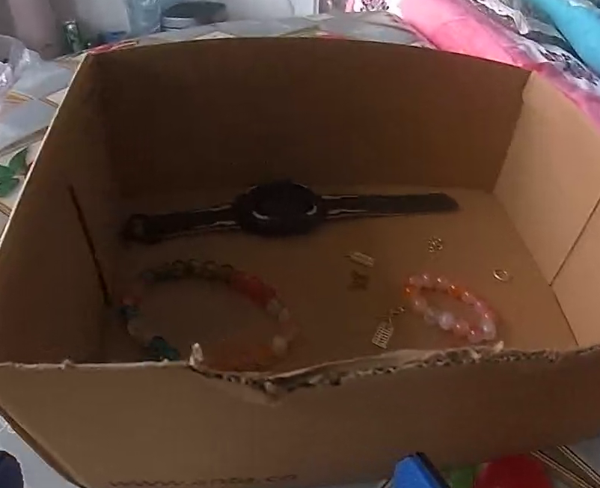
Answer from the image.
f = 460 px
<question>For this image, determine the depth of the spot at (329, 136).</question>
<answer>315 millimetres</answer>
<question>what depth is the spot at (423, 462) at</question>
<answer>96 millimetres</answer>
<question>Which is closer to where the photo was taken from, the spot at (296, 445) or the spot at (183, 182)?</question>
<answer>the spot at (296, 445)</answer>
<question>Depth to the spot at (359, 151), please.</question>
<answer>327 millimetres</answer>
